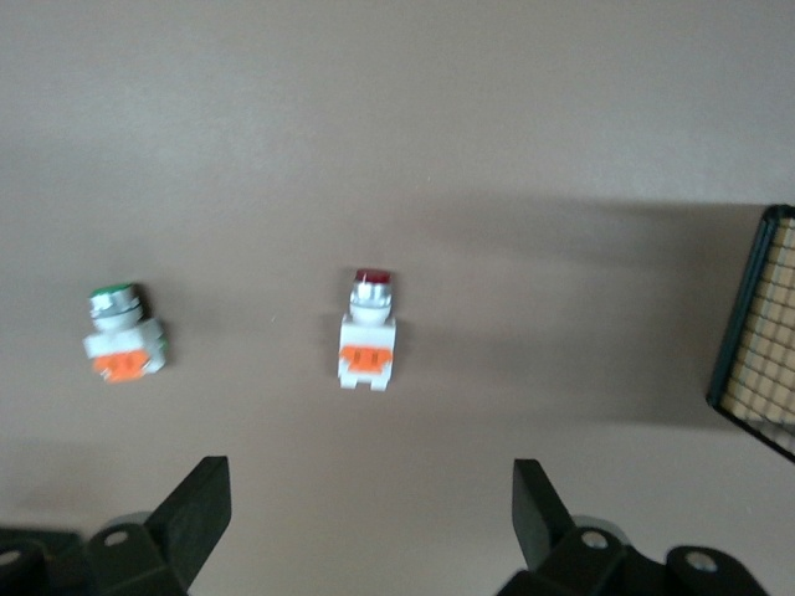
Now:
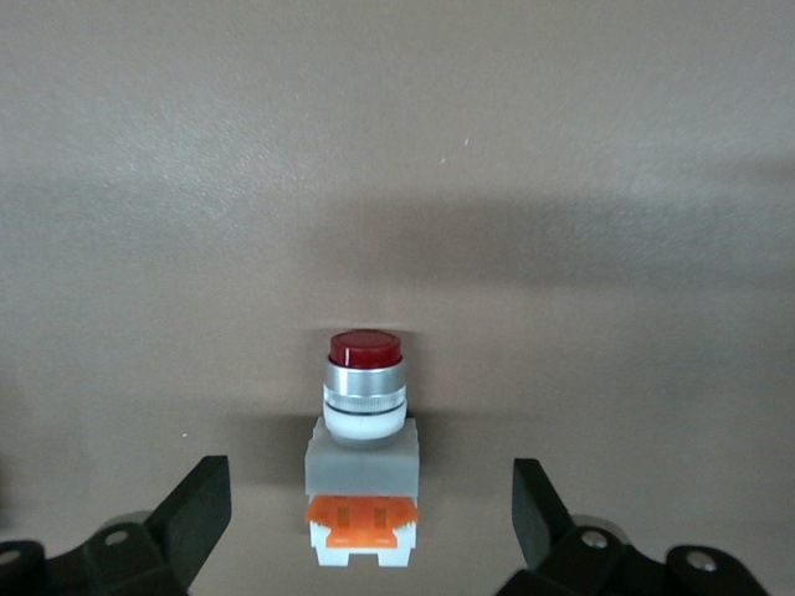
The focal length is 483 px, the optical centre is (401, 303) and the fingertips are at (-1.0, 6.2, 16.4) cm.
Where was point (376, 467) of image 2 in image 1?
[374, 334]
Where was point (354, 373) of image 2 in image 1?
[367, 287]
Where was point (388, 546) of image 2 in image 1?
[377, 375]
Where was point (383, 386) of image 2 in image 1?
[380, 295]
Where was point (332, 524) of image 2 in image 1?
[351, 360]
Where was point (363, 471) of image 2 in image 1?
[368, 335]
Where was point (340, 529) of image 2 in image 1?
[354, 363]
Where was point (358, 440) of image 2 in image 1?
[366, 320]
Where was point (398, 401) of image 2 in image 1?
[387, 303]
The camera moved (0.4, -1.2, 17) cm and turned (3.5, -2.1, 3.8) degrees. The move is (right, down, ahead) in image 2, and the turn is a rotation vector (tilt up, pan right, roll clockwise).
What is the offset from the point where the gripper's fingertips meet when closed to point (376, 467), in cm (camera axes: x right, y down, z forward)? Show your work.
In image 1: (374, 334)
Lens distortion: small
Without the rotation = (374, 334) rotated by (-3.5, 2.1, -3.8) degrees = (395, 365)
Shift in y = 365 − 467 = -102 px
Pixels from centre = 365 − 303 = 62 px
Depth = (focal length × move down − pixels from centre × move ahead) / shift = (483 × (-1.2) − 62 × 17) / (-102) = (-579.6 − 1054) / (-102) = -1633.6 / (-102) = 16.0 cm
Right of the camera = (x − centre x) × depth / focal length = (376 − 401) × 16.0 / 483 = -0.8 cm
Down from the camera = (y − centre y) × depth / focal length = (467 − 303) × 16.0 / 483 = 5.4 cm
Offset = (right, down, depth) − fingertips = (-0.8, 5.4, 16.0) − (-1.0, 6.2, 16.4) = (0.2, -0.8, -0.4) cm
Between the fingers? yes
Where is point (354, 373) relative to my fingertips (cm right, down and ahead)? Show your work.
In image 1: (367, 287)
Lens distortion: small
Without the rotation = (367, 287) rotated by (-3.5, 2.1, -3.8) degrees = (385, 318)
Shift in y = 318 − 373 = -55 px
Pixels from centre = 318 − 303 = 15 px
Depth = (focal length × move down − pixels from centre × move ahead) / shift = (483 × (-1.2) − 15 × 17) / (-55) = (-579.6 − 255) / (-55) = -834.6 / (-55) = 15.2 cm
Right of the camera = (x − centre x) × depth / focal length = (354 − 401) × 15.2 / 483 = -1.5 cm
Down from the camera = (y − centre y) × depth / focal length = (373 − 303) × 15.2 / 483 = 2.2 cm
Offset = (right, down, depth) − fingertips = (-1.5, 2.2, 15.2) − (-1.0, 6.2, 16.4) = (-0.5, -4.0, -1.2) cm
Between the fingers? no
